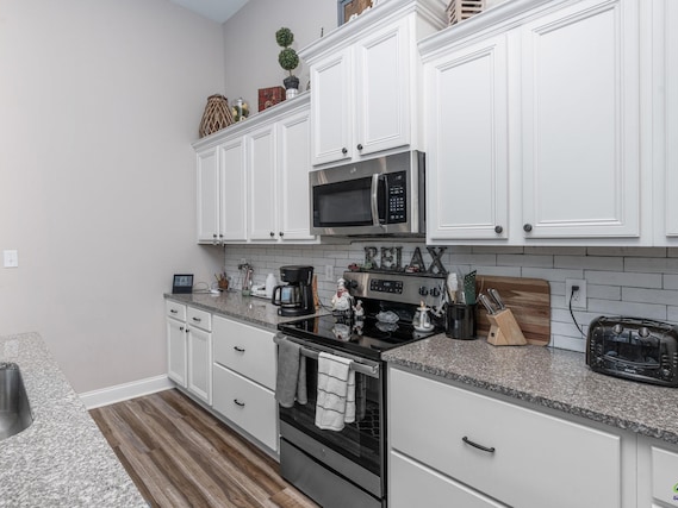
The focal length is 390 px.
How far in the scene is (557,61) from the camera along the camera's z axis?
142 centimetres

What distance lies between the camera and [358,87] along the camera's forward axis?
2012mm

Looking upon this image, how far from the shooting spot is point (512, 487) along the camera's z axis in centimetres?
126

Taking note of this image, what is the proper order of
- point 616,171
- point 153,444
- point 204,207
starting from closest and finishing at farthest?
1. point 616,171
2. point 153,444
3. point 204,207

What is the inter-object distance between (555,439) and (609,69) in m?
1.17

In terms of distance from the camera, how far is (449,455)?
1418mm

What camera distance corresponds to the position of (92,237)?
10.00 feet

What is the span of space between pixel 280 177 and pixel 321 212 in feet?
1.79

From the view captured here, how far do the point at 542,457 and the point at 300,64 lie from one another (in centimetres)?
290

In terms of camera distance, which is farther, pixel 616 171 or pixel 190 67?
pixel 190 67

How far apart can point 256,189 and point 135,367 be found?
6.14ft

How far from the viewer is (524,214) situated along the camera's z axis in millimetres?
1517

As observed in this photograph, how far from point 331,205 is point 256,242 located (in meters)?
0.93

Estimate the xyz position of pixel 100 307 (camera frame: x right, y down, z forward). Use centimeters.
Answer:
(-192, 43, 310)

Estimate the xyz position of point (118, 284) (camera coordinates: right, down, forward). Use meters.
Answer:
(-1.83, 0.26, 3.18)

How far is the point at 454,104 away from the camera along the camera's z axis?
171 cm

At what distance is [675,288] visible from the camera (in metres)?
1.44

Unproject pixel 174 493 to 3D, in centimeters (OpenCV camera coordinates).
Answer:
(-88, 127, 206)

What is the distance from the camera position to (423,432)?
58.7 inches

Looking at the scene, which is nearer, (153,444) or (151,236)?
(153,444)

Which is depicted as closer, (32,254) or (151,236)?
(32,254)

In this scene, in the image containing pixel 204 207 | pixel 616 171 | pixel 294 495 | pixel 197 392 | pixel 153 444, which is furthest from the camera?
pixel 204 207

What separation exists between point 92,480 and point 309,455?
1.50 meters
